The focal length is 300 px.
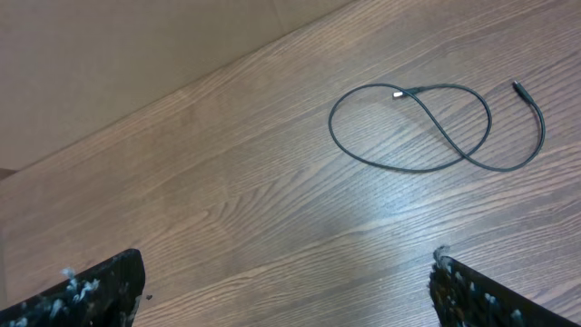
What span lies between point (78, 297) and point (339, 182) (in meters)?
0.436

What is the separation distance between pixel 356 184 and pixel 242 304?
0.270 metres

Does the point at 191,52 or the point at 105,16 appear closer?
the point at 105,16

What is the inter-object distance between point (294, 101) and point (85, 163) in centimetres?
46.5

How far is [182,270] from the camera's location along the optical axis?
0.519 m

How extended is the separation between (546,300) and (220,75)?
628 mm

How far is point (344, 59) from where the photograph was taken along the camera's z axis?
525 millimetres

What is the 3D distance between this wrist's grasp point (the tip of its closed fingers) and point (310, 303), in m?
0.406

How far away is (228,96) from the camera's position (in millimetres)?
568

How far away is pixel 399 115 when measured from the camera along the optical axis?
18.96 inches

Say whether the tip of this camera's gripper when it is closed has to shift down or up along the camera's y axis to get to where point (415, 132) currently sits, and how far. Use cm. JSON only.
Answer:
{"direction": "up", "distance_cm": 8.5}

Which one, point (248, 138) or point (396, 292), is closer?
point (396, 292)

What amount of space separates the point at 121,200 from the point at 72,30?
0.311 metres

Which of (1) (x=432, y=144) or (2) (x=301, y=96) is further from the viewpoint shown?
(2) (x=301, y=96)

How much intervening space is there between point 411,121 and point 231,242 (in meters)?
0.361

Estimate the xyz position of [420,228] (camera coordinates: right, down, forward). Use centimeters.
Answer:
(19.3, 9.6, 44.0)

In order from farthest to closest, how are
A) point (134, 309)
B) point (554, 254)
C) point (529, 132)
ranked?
point (529, 132) → point (554, 254) → point (134, 309)

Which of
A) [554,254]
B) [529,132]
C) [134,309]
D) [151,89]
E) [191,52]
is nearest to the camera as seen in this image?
[134,309]

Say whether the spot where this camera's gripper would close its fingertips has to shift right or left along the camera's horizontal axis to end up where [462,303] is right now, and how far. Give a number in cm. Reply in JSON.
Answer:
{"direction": "right", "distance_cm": 4.7}

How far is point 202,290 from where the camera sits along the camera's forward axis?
1.648 feet

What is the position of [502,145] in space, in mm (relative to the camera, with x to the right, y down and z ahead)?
(314, -27, 435)

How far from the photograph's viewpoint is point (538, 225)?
0.405m

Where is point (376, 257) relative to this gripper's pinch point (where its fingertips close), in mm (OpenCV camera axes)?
(130, 108, 352)

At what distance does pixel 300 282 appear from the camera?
1.530 ft

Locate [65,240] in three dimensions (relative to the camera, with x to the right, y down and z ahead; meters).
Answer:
(-0.460, 0.155, 0.594)

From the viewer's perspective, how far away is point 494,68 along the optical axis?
1.510ft

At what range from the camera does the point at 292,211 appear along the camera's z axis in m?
0.492
